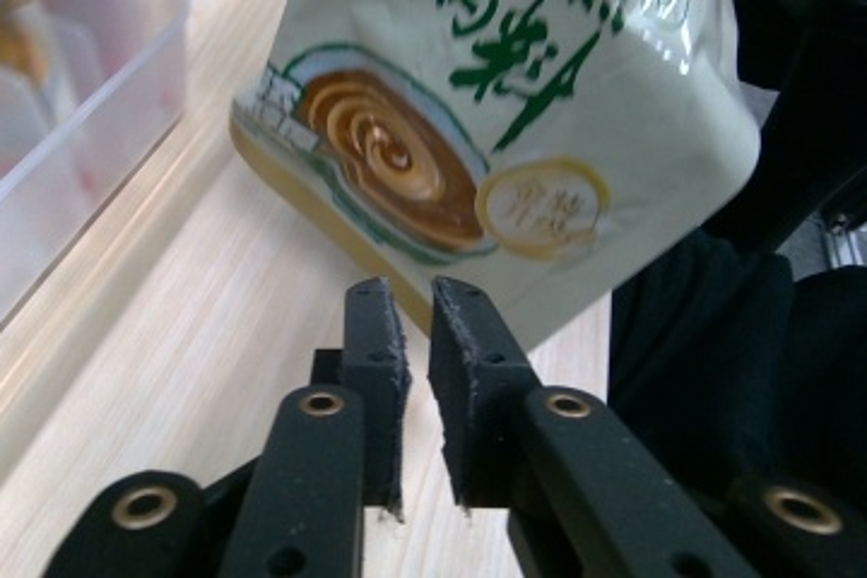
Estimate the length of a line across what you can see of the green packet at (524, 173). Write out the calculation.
Physical span ≈ 13.5 cm
Endpoints: (261, 173), (747, 173)
Span in the image = 747 - 261 = 486 px
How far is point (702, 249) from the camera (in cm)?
33.5
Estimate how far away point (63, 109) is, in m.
0.162
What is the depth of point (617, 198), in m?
0.125
